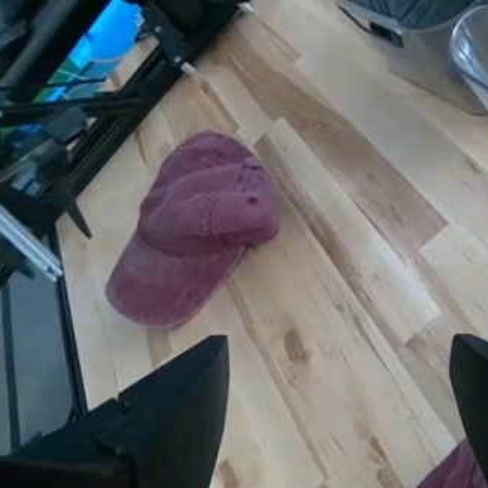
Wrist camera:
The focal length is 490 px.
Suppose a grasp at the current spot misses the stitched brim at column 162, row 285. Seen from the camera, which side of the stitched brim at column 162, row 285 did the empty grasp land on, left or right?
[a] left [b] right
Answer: b
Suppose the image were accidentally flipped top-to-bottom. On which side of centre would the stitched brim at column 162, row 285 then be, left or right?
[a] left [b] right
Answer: a
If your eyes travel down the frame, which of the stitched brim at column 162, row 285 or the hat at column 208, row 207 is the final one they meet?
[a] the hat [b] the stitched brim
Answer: b
